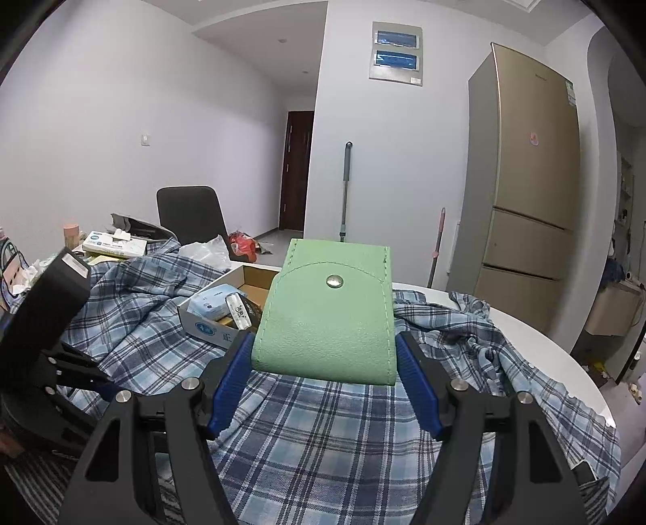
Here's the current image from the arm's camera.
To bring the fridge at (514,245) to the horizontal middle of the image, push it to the left.
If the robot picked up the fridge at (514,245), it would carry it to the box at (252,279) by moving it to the left in the frame.
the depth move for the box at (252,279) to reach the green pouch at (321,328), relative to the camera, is closer
